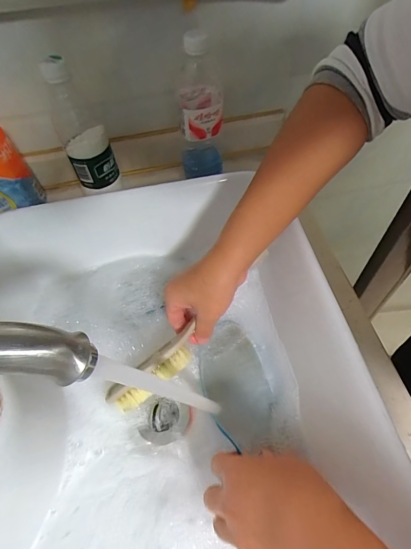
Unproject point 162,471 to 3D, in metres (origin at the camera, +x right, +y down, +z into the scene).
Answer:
(-0.042, 0.192, 0.318)

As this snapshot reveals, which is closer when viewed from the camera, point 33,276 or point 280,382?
point 280,382

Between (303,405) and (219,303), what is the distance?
0.14 meters

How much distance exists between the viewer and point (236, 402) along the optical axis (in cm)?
34.5

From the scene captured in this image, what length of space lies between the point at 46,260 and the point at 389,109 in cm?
39.8

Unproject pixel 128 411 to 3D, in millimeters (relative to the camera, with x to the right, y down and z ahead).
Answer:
(-80, 142, 337)

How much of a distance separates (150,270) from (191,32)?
294 millimetres

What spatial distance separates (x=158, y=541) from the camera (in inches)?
10.96

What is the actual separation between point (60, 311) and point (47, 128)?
326 mm

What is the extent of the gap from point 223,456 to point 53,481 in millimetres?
169

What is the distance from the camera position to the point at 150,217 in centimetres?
40.9

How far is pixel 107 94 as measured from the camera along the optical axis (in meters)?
0.50

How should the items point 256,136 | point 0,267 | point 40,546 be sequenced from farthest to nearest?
1. point 256,136
2. point 0,267
3. point 40,546

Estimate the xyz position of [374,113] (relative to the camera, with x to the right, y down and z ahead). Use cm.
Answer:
(14.9, -14.2, 28.7)

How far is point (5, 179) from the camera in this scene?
45.5 cm

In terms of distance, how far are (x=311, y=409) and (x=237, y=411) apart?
7.5 centimetres

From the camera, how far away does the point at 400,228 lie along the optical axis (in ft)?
1.71

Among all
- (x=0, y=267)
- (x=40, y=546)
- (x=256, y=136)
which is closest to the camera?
(x=40, y=546)

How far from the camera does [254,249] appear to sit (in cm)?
31.2

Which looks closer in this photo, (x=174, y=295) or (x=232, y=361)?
(x=174, y=295)

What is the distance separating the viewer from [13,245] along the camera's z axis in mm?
382

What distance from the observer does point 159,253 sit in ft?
1.41

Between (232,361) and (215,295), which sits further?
(232,361)
